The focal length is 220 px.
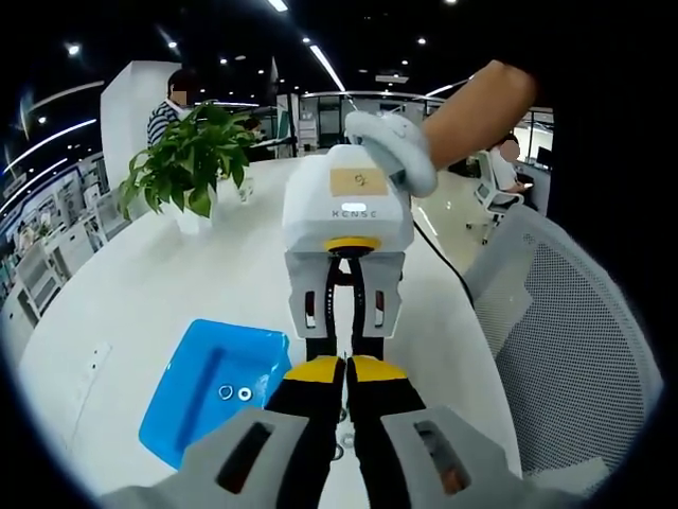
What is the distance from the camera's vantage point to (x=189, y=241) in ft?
1.58

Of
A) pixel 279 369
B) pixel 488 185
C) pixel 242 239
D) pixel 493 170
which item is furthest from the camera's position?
pixel 488 185

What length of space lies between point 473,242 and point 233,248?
7.001 ft

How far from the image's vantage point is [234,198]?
74.7 centimetres

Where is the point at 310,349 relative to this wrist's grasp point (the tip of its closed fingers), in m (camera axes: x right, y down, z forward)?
(-0.027, 0.009, 0.034)

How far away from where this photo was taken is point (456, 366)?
211 millimetres

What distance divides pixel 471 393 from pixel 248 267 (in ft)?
1.30

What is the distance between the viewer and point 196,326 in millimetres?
204

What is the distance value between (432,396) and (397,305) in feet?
0.41

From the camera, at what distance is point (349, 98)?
5.00m

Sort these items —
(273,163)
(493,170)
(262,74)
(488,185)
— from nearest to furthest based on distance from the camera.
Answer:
(273,163) → (493,170) → (488,185) → (262,74)

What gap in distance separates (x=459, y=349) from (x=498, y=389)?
3.00 inches

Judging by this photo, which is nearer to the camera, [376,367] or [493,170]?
[376,367]

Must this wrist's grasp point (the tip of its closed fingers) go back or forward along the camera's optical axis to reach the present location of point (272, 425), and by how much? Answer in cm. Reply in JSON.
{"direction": "back", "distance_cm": 6.7}

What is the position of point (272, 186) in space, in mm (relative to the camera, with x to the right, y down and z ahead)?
(-288, -282, 851)

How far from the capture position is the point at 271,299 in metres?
0.32

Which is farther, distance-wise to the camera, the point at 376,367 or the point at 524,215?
the point at 524,215

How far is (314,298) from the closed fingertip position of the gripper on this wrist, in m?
0.05

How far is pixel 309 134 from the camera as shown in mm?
5552

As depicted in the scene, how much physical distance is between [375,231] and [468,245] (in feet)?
7.06

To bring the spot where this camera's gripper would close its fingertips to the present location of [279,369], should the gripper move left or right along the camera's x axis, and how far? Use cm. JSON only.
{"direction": "left", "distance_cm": 6.2}

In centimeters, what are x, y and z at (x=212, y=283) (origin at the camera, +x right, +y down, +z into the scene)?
(-23.1, 5.0, 34.4)

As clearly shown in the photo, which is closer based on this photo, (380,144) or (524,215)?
(380,144)

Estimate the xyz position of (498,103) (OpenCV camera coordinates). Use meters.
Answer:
(0.167, -0.164, 0.155)

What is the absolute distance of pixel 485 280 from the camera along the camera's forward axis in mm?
303

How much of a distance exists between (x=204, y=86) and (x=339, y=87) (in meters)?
3.45

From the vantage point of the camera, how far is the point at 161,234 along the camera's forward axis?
1.735 ft
